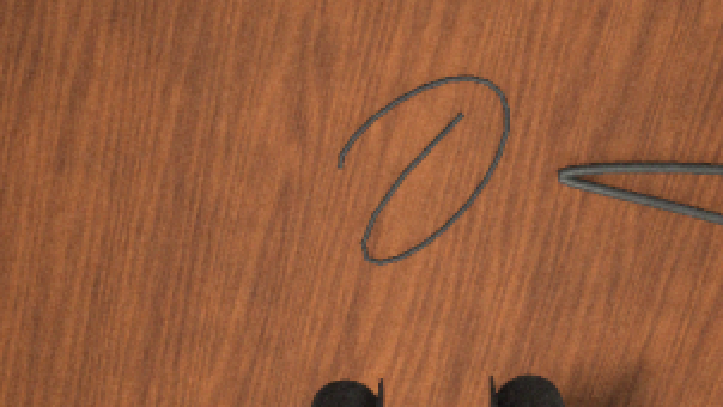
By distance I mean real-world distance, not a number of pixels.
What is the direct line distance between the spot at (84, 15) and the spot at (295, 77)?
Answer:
0.123 m
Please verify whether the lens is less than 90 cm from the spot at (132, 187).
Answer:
yes
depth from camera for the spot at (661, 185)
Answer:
0.408 m
